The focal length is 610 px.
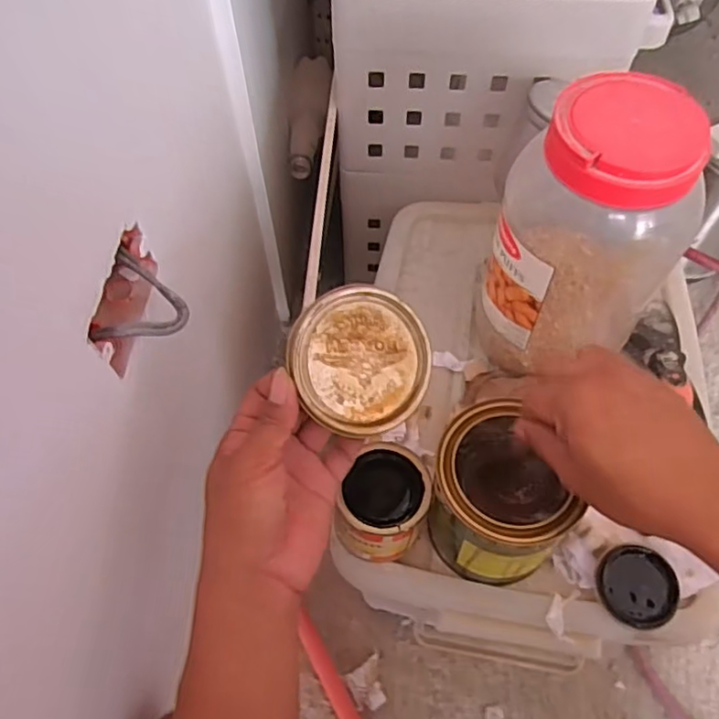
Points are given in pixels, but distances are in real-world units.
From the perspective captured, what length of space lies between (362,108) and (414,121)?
0.06 m

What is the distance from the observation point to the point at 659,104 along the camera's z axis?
421 millimetres

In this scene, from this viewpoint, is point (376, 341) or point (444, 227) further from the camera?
point (444, 227)

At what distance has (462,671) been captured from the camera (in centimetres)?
70.2

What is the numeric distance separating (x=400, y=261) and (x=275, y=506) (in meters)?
0.40

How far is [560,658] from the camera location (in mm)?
553

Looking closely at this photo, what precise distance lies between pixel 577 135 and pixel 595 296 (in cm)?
22.7

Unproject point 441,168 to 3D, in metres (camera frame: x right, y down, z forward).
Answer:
(0.096, -0.223, 0.709)

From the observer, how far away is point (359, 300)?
38.9 centimetres

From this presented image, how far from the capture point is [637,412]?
332 mm

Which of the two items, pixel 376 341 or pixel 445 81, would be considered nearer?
pixel 376 341

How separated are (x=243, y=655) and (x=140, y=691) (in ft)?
0.53

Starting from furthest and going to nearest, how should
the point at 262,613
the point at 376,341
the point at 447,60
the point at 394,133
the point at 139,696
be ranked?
the point at 394,133
the point at 447,60
the point at 139,696
the point at 376,341
the point at 262,613

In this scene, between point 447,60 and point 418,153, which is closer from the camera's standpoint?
point 447,60

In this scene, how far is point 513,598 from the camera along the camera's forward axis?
49.9cm

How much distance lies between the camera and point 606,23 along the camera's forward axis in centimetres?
55.3

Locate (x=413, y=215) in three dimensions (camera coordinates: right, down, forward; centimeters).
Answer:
(6.4, -17.2, 72.2)

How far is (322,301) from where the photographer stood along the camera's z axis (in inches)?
14.95

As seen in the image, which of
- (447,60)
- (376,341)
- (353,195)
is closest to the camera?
(376,341)

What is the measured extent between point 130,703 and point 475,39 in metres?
0.63

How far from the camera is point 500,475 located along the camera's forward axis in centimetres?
45.5

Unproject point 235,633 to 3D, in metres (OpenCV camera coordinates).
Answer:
(-0.069, 0.152, 0.336)

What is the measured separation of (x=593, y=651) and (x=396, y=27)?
1.868 ft
